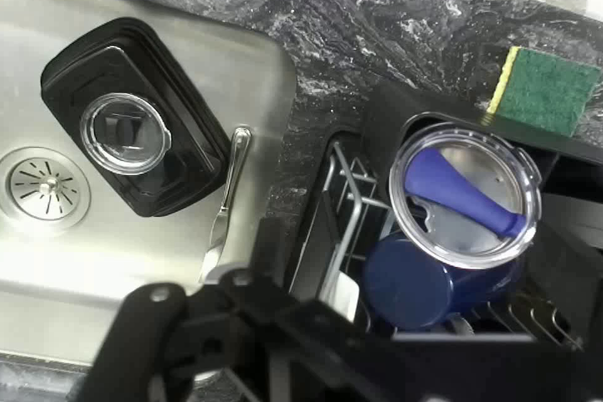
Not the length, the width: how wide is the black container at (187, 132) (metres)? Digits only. 0.136
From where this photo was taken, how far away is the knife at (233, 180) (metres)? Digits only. 0.566
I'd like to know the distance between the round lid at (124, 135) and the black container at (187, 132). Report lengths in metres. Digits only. 0.063
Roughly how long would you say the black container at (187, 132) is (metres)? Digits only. 0.218
